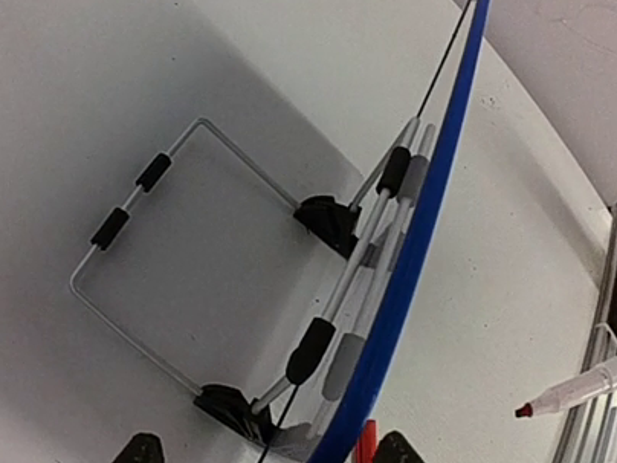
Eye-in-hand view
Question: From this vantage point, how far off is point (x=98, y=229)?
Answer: 285 millimetres.

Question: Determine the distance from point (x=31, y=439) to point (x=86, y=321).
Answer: 73 millimetres.

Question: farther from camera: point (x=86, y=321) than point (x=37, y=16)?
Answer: Nope.

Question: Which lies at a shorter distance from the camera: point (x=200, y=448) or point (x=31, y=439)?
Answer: Point (x=31, y=439).

